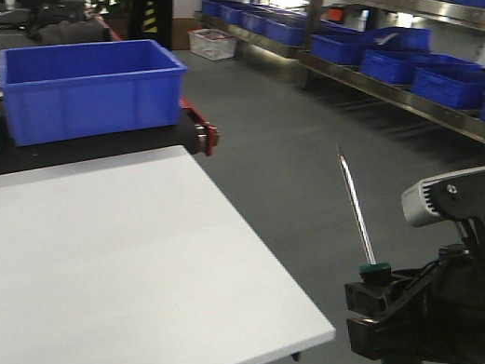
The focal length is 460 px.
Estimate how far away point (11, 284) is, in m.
0.806
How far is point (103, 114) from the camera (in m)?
1.229
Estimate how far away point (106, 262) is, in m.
0.857
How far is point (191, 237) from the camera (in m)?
0.922
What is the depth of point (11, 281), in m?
0.812
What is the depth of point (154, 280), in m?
0.812
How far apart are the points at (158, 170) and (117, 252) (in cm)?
32.7
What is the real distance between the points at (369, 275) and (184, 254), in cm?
53.6
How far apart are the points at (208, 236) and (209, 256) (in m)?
0.061
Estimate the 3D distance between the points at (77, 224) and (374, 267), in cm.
70.6
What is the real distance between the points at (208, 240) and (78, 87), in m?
0.533
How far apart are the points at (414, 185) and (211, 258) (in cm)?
62.6
